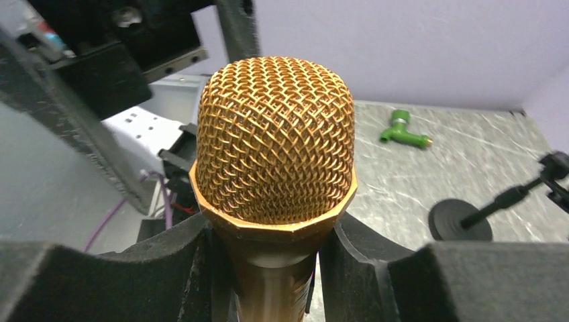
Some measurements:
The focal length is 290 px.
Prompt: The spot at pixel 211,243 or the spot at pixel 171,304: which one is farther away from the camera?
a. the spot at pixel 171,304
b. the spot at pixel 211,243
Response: b. the spot at pixel 211,243

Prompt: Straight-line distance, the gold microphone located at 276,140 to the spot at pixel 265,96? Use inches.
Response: 0.4in

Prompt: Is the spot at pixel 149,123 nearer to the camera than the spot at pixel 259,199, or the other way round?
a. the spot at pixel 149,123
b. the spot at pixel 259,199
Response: b. the spot at pixel 259,199

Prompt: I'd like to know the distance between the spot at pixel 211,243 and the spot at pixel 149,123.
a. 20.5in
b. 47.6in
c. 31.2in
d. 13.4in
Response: d. 13.4in

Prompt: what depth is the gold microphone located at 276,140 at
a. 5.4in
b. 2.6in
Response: b. 2.6in

